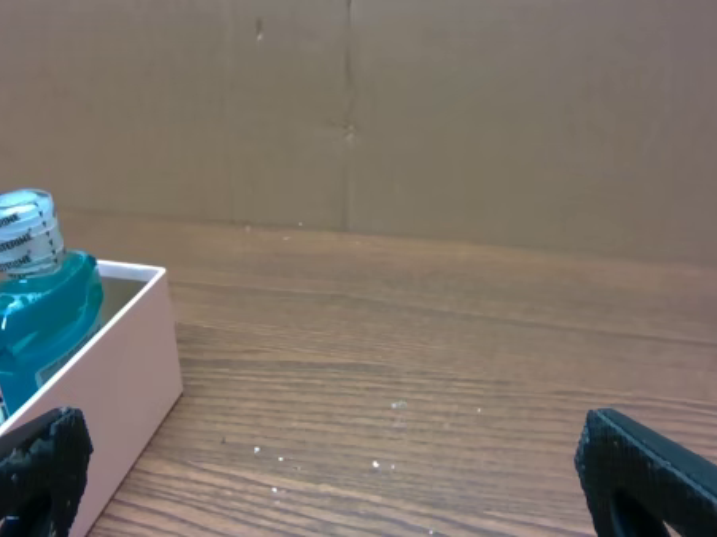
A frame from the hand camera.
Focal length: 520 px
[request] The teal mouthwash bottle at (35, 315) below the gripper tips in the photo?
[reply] no
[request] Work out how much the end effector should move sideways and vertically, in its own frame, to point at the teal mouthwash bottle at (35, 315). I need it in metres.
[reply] 0.138 m left, 0.058 m down
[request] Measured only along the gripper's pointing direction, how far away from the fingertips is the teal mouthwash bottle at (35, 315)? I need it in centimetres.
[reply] about 13.4 cm
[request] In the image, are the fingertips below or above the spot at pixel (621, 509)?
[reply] above
